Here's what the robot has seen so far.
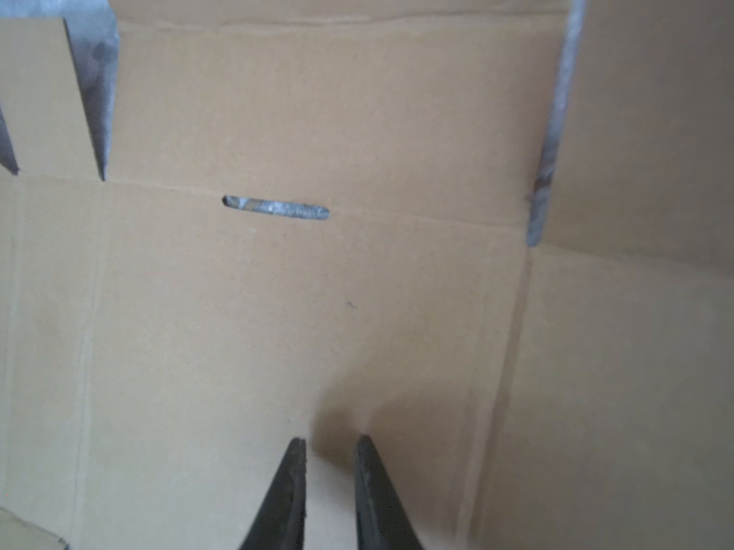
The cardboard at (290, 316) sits 0.041 m from the gripper's fingertips.
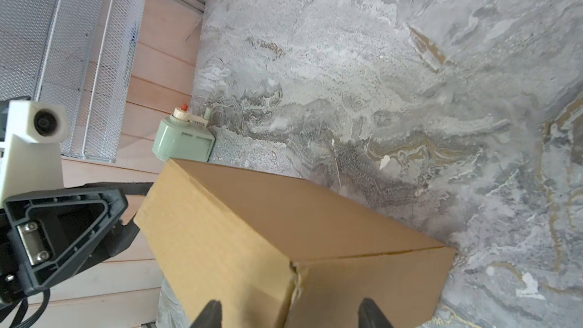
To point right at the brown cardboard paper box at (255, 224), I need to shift 0.012 m to the left and 0.014 m up.
